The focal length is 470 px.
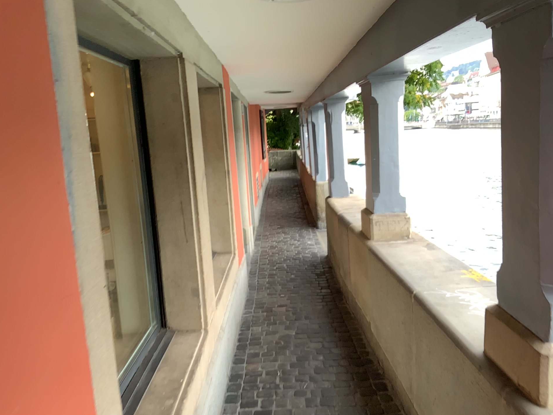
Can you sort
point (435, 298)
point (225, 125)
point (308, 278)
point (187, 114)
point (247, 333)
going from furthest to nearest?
point (308, 278) → point (225, 125) → point (247, 333) → point (187, 114) → point (435, 298)

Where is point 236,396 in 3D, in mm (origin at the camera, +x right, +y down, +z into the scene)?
(-228, 1069, 2646)

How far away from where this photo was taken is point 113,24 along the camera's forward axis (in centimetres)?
155

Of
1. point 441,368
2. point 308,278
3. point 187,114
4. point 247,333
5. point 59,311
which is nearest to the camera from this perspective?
point 59,311

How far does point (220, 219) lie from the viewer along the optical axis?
3.88 meters

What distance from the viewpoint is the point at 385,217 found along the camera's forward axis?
3.29 meters

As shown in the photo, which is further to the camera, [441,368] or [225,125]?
[225,125]

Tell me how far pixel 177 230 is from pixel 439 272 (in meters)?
1.36

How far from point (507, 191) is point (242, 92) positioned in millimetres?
3795

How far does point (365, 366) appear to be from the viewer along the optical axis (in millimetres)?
2951

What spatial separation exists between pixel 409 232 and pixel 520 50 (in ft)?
6.75

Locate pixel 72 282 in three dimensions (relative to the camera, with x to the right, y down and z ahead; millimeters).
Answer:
(-401, 148, 917)

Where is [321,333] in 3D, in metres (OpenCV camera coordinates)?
(0.33, 0.93, 3.46)

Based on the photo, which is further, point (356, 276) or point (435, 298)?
point (356, 276)

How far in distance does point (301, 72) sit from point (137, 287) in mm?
2896

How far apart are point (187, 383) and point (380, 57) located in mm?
2085

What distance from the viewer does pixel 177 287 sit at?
2411 millimetres

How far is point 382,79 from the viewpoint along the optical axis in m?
3.18

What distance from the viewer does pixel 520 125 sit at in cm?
133

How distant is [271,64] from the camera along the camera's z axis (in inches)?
158

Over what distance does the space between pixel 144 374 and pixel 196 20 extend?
1756 mm

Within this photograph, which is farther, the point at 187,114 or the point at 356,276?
the point at 356,276

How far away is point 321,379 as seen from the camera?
2802 mm
